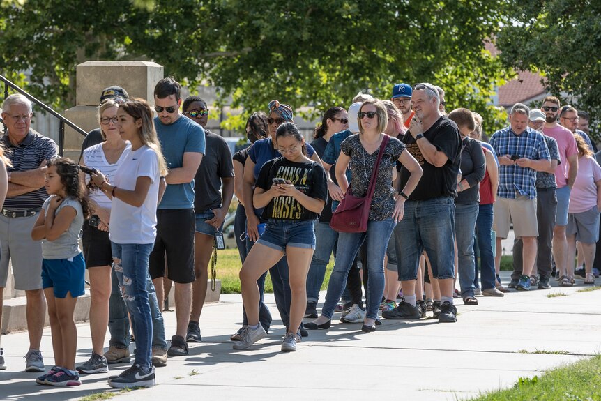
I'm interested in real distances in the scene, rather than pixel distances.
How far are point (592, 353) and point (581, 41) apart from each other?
2386 centimetres

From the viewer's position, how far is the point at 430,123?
18.5 m

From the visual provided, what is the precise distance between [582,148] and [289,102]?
31300 mm

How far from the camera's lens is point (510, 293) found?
2375cm

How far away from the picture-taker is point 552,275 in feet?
94.2

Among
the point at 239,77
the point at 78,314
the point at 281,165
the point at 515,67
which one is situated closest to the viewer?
the point at 281,165

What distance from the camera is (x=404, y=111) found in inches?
807

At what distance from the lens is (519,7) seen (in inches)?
1640

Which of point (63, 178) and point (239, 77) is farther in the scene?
point (239, 77)

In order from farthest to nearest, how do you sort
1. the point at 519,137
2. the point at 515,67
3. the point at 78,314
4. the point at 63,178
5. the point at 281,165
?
the point at 515,67
the point at 519,137
the point at 78,314
the point at 281,165
the point at 63,178

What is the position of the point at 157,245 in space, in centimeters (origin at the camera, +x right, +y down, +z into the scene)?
(-106, 33, 1516)

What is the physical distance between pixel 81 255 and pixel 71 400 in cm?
191

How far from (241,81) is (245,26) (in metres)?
3.80

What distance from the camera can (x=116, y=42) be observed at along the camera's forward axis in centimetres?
5903

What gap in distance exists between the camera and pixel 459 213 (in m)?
21.7

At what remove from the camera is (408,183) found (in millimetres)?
17609

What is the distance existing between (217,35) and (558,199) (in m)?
29.0

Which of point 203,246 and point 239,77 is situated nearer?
point 203,246

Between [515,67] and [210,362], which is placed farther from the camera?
[515,67]

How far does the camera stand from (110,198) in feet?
40.8

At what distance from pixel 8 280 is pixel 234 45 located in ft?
122

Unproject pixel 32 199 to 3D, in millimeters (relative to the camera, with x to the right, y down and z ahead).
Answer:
(-1941, -10, 14734)

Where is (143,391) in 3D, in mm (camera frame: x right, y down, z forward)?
(-941, 1143, 12172)
